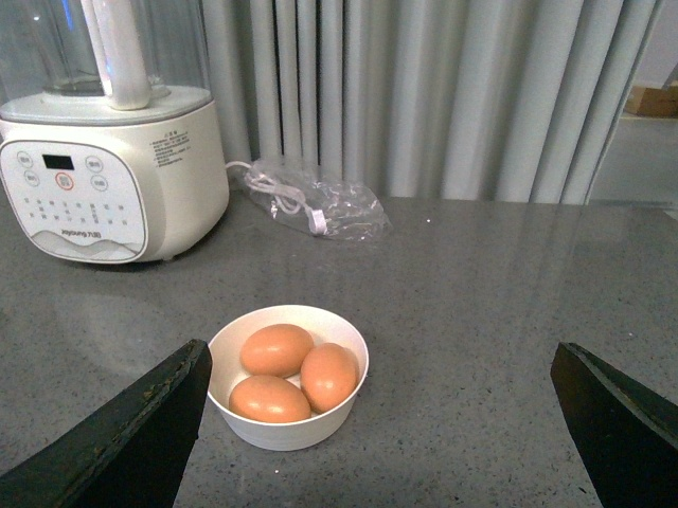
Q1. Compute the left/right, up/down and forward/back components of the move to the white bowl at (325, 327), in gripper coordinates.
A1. Go 20 mm to the left, 153 mm down and 197 mm forward.

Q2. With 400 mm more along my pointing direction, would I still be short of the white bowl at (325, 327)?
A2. No.

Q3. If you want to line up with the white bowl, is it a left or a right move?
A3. Pretty sure it's left.

